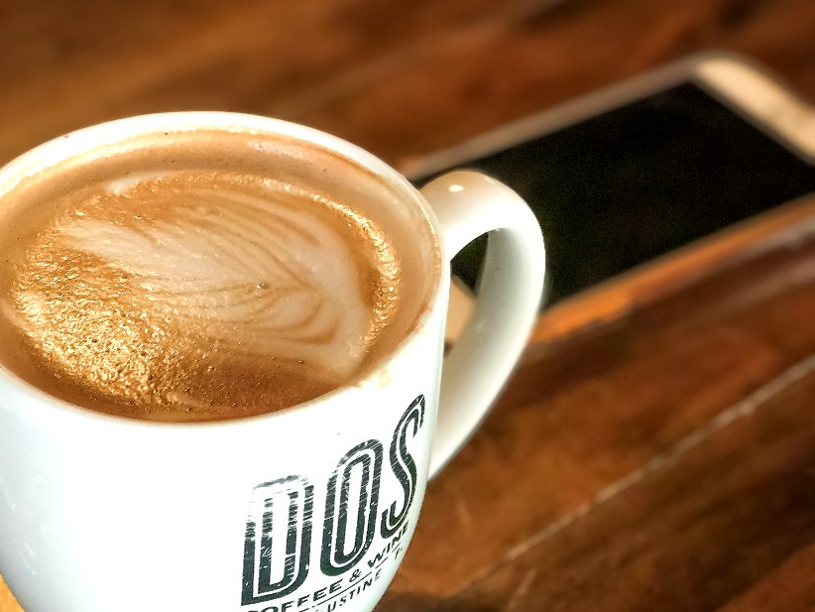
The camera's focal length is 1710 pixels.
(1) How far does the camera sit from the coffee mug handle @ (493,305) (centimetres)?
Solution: approx. 35.3 cm
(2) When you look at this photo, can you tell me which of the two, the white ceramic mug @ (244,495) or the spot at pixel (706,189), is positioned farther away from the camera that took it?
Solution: the spot at pixel (706,189)
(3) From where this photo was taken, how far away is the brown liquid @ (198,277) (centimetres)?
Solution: approx. 32.1 cm
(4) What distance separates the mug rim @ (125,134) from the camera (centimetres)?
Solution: approx. 34.1 cm
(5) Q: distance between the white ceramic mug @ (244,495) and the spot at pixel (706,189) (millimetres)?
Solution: approx. 213 mm
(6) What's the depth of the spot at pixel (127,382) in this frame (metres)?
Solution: approx. 0.304 m
